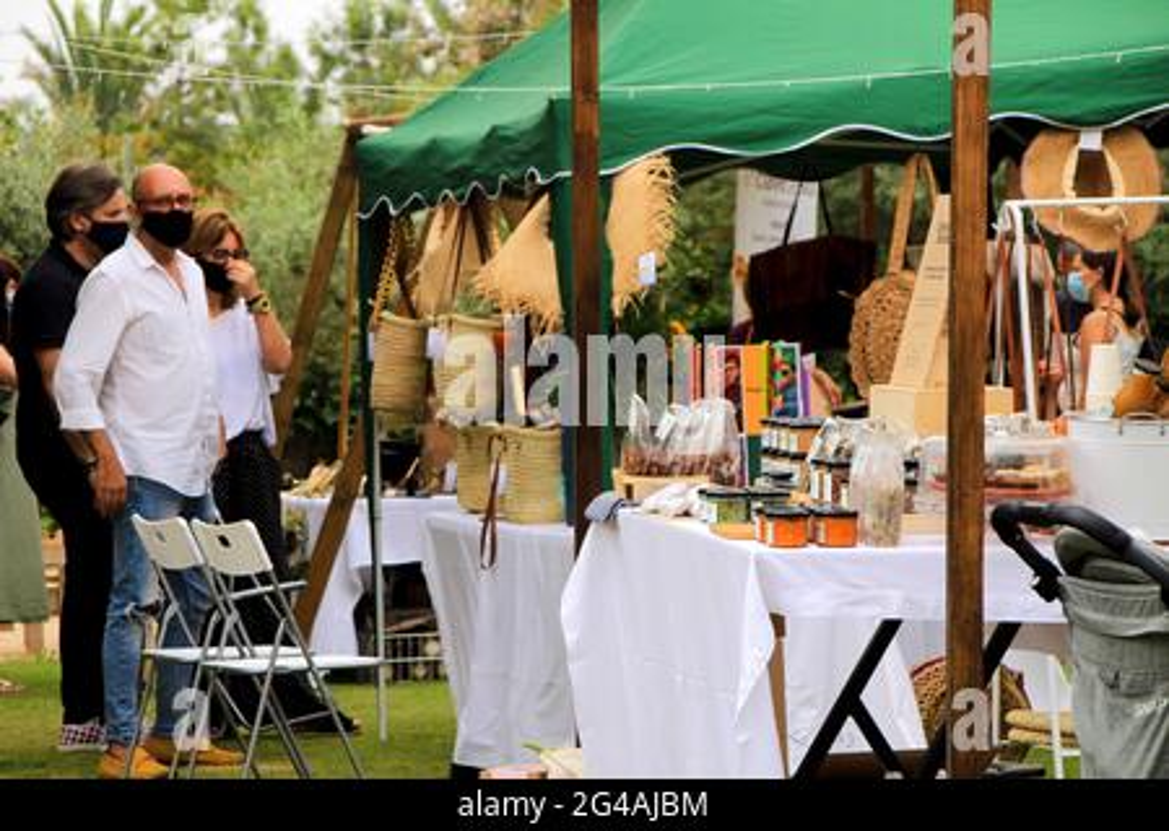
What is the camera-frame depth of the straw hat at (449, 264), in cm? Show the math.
Edge pixels: (476, 194), (439, 316)
True size across the line of sight ~ 43.3 cm
Size in pixels = sqrt((476 - 439)**2 + (316 - 194)**2) = 127 px
Focal length ~ 5410 px
Depth = focal length * true size / size in pixels = 5410 * 43.3 / 127 = 1844.5 cm
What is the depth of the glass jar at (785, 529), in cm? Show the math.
Edge pixels: (761, 524), (809, 524)
True size across the line of sight ~ 9.8 cm
Size in pixels = 809 - 761 = 48 px
Depth = focal length * true size / size in pixels = 5410 * 9.8 / 48 = 1104.5 cm
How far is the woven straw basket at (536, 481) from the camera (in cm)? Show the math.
Edge pixels: (534, 427), (533, 524)
True size across the line of sight ~ 29.6 cm
Size in pixels = sqrt((534 - 533)**2 + (524 - 427)**2) = 97 px
Depth = focal length * true size / size in pixels = 5410 * 29.6 / 97 = 1650.9 cm
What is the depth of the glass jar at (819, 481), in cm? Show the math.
Edge pixels: (821, 459), (822, 503)
True size across the line of sight ~ 9.6 cm
Size in pixels = sqrt((822 - 821)**2 + (503 - 459)**2) = 44 px
Depth = focal length * true size / size in pixels = 5410 * 9.6 / 44 = 1180.4 cm
